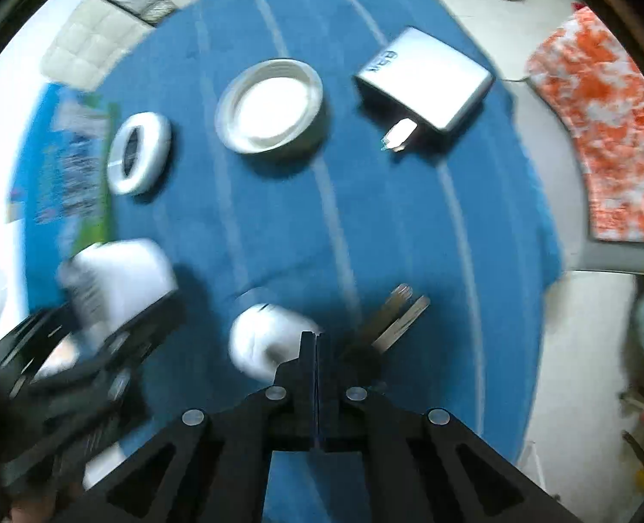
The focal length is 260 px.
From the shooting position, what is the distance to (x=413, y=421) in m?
0.065

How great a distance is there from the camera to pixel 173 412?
0.262 meters

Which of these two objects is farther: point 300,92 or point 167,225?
point 167,225

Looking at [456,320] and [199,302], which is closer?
[456,320]

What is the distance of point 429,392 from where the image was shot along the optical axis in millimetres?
180

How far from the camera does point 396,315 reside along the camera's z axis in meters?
0.174

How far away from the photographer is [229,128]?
0.174 meters

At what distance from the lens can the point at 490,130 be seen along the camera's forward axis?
0.153 metres

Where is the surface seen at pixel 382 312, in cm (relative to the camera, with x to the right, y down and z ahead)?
(4.1, 3.5, 17.5)

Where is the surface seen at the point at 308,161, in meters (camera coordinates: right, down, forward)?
(-0.010, -0.076, 0.193)

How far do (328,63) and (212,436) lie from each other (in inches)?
9.99

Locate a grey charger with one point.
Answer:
[424, 89]

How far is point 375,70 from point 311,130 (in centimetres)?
6.4

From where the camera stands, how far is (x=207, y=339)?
0.231 m

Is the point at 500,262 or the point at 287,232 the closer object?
the point at 500,262

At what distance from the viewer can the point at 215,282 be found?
22.4 cm

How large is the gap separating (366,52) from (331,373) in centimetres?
23.7

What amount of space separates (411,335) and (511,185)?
13.5 cm
